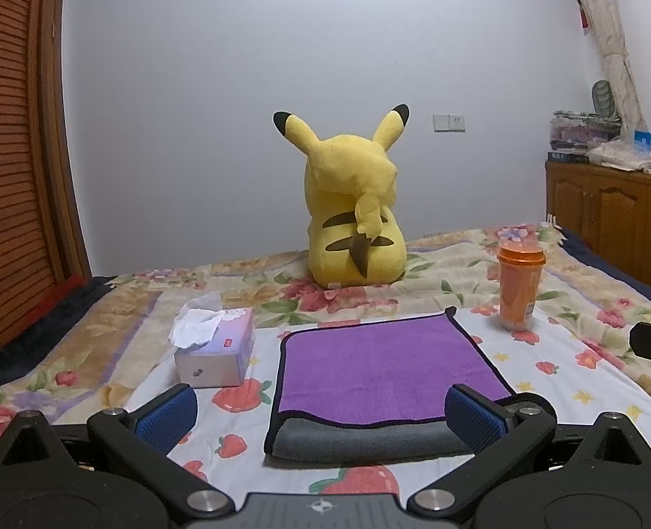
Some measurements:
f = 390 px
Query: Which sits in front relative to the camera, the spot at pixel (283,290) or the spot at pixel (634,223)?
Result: The spot at pixel (283,290).
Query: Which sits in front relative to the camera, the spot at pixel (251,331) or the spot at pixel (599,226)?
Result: The spot at pixel (251,331).
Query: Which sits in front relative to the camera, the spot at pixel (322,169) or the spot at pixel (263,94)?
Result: The spot at pixel (322,169).
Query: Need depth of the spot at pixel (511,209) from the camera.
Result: About 6.3 feet.
